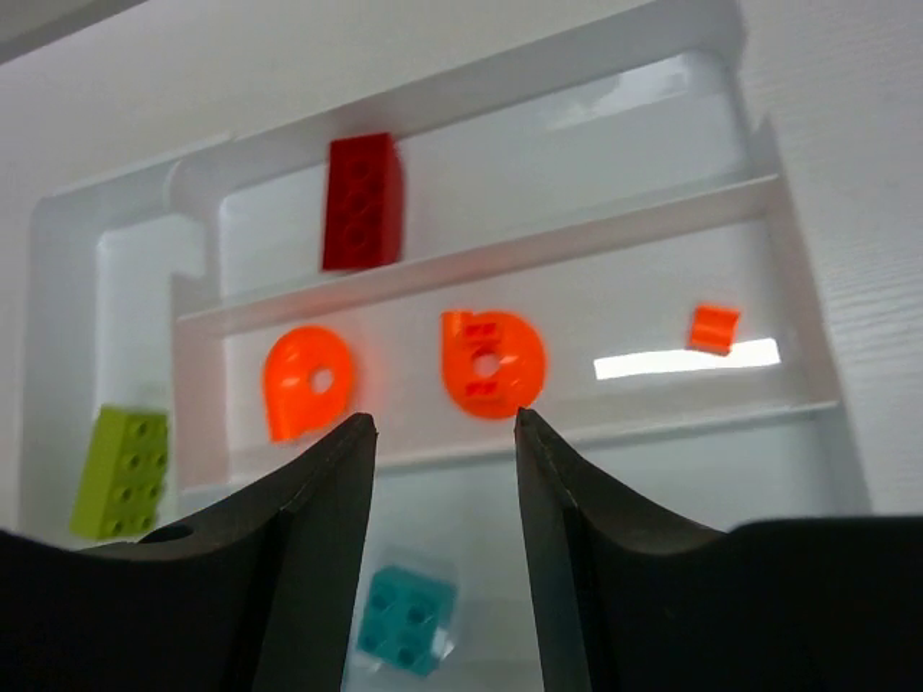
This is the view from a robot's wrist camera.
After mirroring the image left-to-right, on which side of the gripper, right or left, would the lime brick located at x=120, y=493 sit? Right
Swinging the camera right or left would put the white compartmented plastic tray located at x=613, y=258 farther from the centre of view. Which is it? Left
